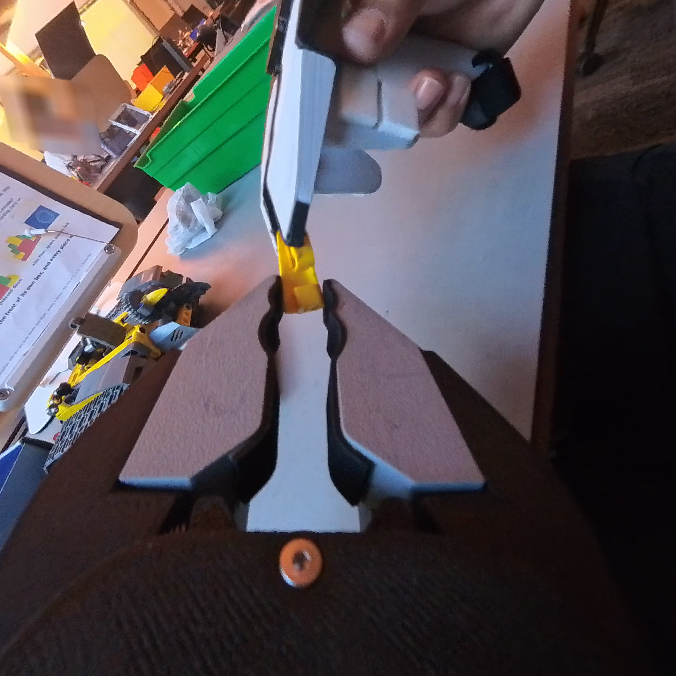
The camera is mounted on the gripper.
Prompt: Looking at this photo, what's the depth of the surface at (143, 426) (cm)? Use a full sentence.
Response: Relative to the camera, the surface at (143, 426) sits at a depth of 7.2 centimeters.

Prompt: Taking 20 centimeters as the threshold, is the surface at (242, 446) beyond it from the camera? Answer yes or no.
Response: no

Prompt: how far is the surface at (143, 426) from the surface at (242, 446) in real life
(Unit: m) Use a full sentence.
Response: The 3D distance between the surface at (242, 446) and the surface at (143, 426) comes to 0.022 meters.

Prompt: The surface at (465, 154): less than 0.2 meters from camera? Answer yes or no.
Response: no

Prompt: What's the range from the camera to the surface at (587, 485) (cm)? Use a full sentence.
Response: The surface at (587, 485) has a depth from the camera of 19.6 centimeters.

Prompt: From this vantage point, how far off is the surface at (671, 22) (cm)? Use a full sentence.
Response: In camera coordinates, the surface at (671, 22) has a depth of 108.7 centimeters.

